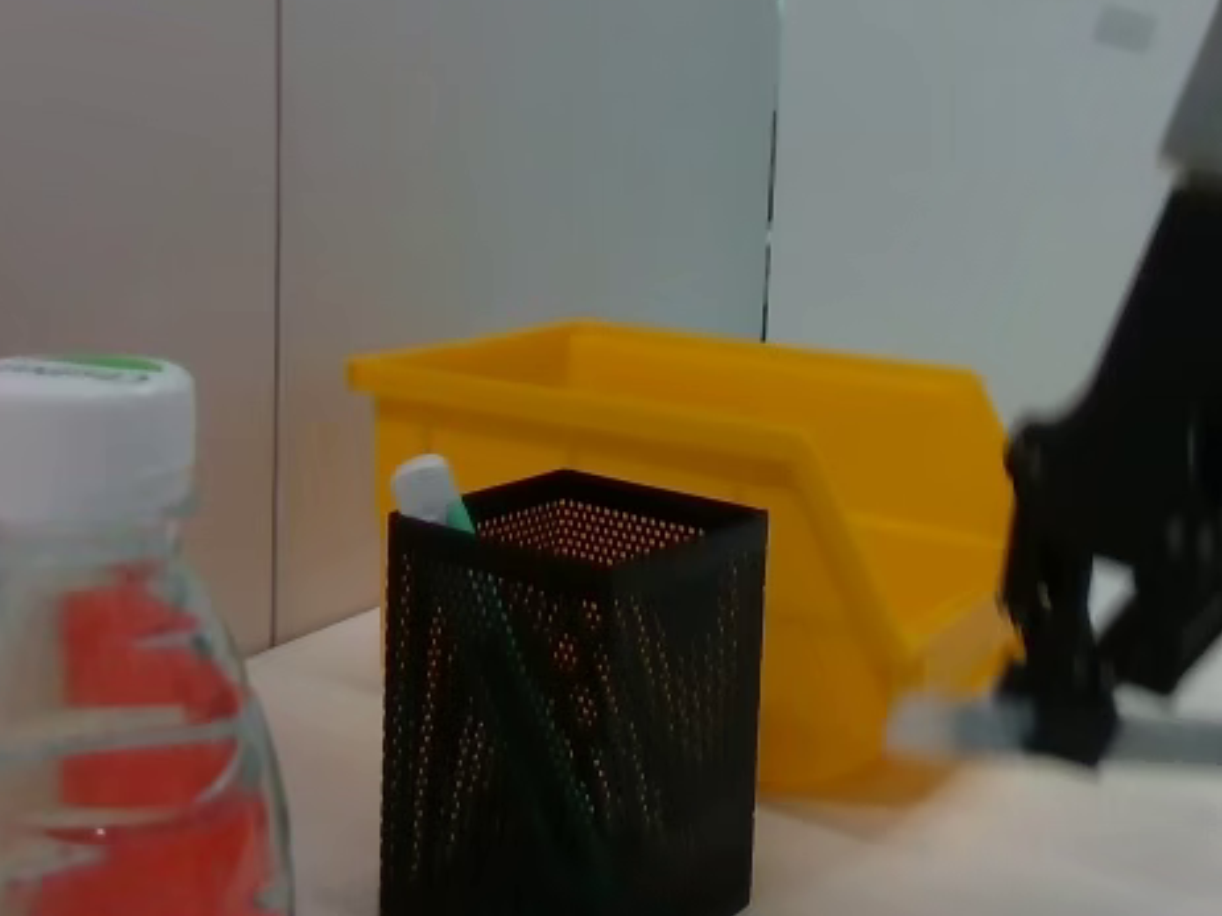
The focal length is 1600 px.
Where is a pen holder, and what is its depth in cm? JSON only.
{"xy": [571, 706], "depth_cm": 37.5}
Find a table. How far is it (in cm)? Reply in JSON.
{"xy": [1194, 851], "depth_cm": 48.1}
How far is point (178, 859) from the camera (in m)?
0.213
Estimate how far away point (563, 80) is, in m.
0.743
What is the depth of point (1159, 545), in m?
0.373
